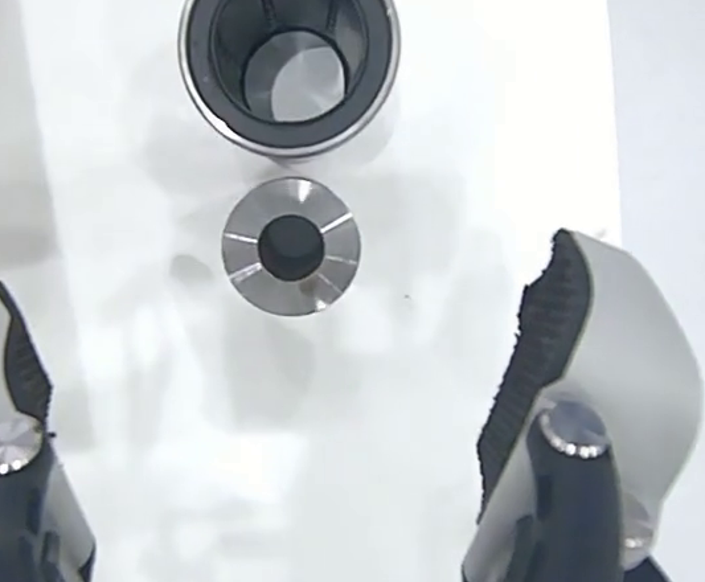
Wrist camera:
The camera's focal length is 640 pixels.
Input: depth check: the spot at pixel [72, 552] beyond the spot at pixel [128, 209]?
Output: no
Input: depth check: the spot at pixel [121, 68] beyond the spot at pixel [654, 197]?
Output: no
Input: depth check: the spot at pixel [704, 471] beyond the spot at pixel [193, 290]?
Output: yes
Input: How far does the spot at pixel [692, 228] lie from the point of view of this shot? A rough figure will do.
Output: about 807 millimetres
